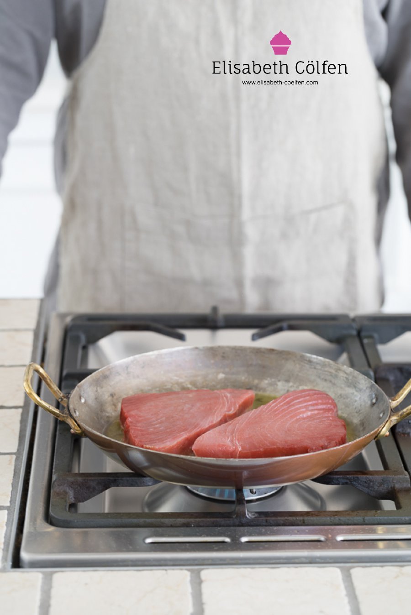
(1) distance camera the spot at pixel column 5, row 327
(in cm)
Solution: 124.7 centimetres.
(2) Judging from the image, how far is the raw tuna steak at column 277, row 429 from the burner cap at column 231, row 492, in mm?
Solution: 70 millimetres.
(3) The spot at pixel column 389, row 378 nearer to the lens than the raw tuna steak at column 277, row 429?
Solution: Nope.
